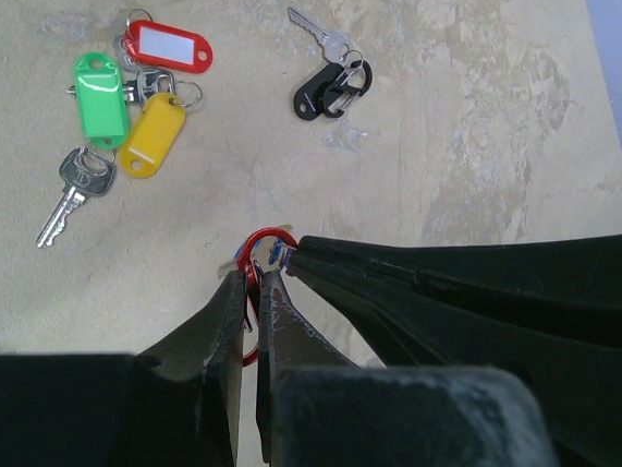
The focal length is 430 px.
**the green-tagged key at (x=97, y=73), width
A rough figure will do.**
2cm

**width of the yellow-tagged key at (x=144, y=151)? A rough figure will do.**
2cm

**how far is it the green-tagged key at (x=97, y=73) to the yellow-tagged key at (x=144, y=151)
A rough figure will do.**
4cm

